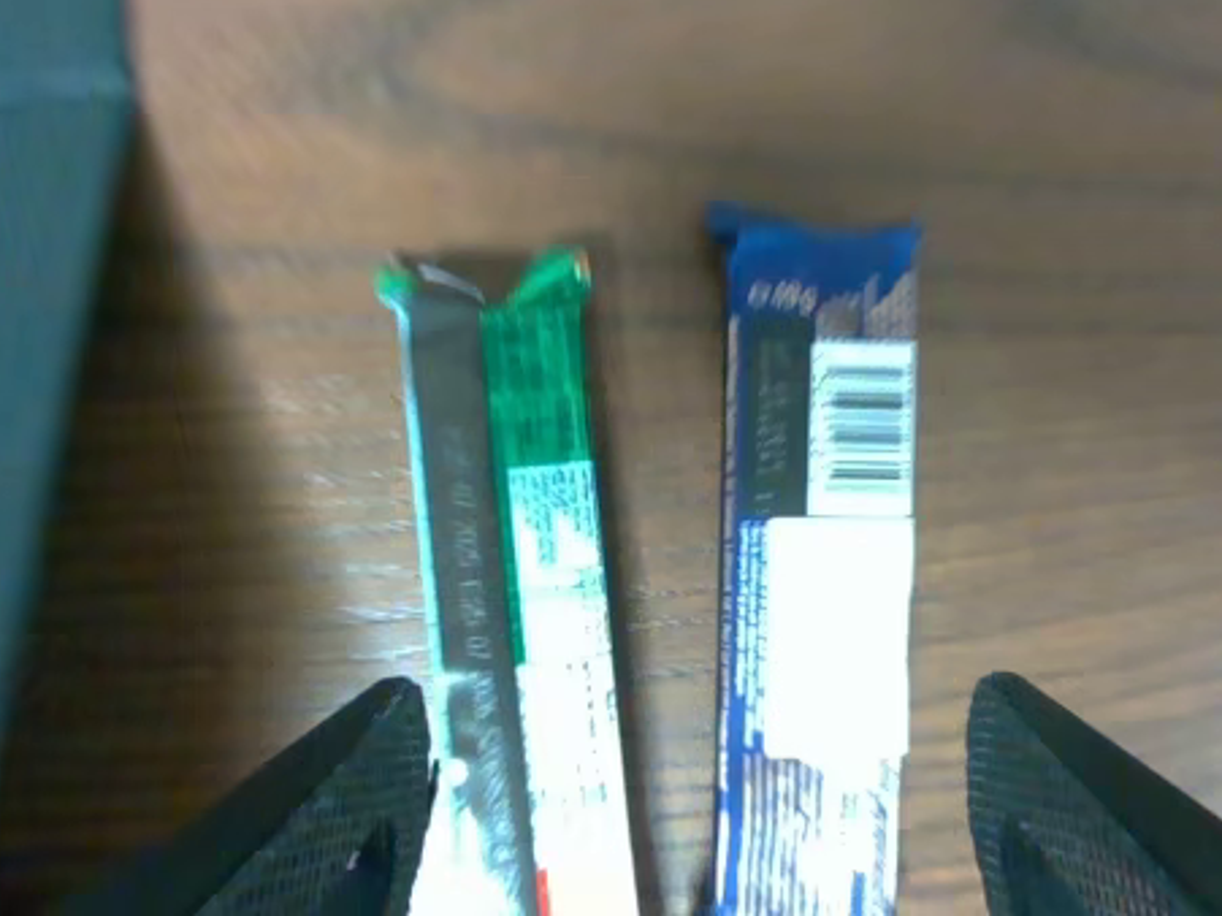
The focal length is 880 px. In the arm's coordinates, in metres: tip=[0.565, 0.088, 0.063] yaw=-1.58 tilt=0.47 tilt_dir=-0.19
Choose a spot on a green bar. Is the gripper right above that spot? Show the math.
Green bar: at (505, 649)
Where the gripper would land: (653, 624)
Offset right in the picture ≈ -0.027 m
Offset up in the picture ≈ -0.003 m
Picture right, in the arm's axes = (cos(yaw), sin(yaw)) = (cos(-1.58), sin(-1.58)) = (-0.009, -1.000)
Picture up, in the arm's axes = (-sin(yaw), cos(yaw)) = (1.000, -0.009)
Move = offset right · picture right + offset up · picture up = -0.027 · (-0.009, -1.000) + (-0.003) · (1.000, -0.009) = (-0.003, 0.027) m
New position = tip + move = (0.565, 0.088) + (-0.003, 0.027) = (0.562, 0.115) m
Length of the move = √((-0.003)² + 0.027²) = 0.027 m
Lined up (within 0.02 m)? 0.027 ≥ 0.02, so no
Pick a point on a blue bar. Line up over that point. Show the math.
Blue bar: at (827, 565)
Where the gripper would land: (653, 624)
Offset right in the picture ≈ 0.030 m
Offset up in the picture ≈ 0.012 m
Picture right, in the arm's axes = (cos(yaw), sin(yaw)) = (cos(-1.58), sin(-1.58)) = (-0.009, -1.000)
Picture up, in the arm's axes = (-sin(yaw), cos(yaw)) = (1.000, -0.009)
Move = offset right · picture right + offset up · picture up = 0.030 · (-0.009, -1.000) + 0.012 · (1.000, -0.009) = (0.012, -0.030) m
New position = tip + move = (0.565, 0.088) + (0.012, -0.030) = (0.577, 0.058) m
Length of the move = √(0.012² + (-0.030)²) = 0.032 m
Lined up to begin with (within 0.02 m)? 0.032 ≥ 0.02, so no
